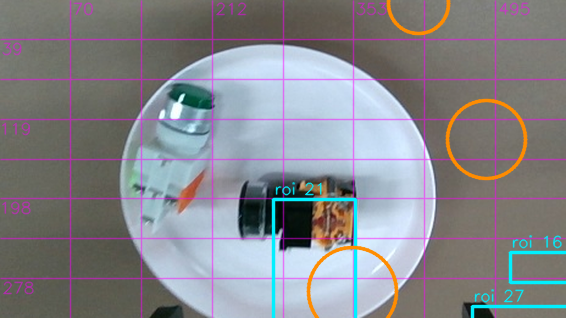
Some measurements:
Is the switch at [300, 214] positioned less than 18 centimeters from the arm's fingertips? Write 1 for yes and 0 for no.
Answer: 1
